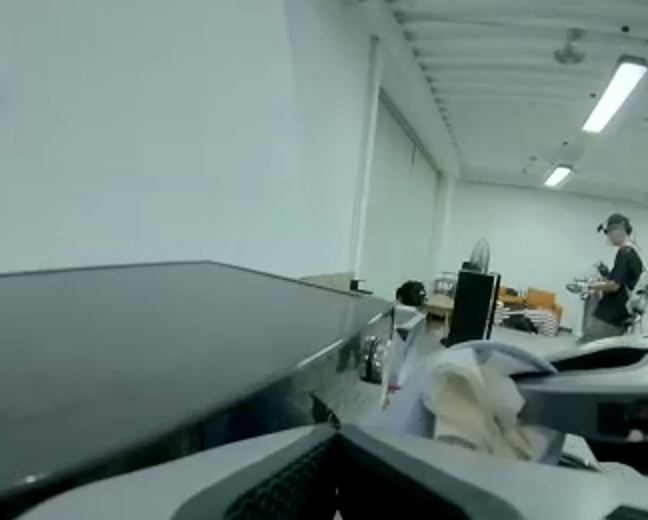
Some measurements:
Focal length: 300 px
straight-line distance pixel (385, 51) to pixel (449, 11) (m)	0.55
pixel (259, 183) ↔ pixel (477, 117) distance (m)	3.33
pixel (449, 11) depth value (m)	1.70
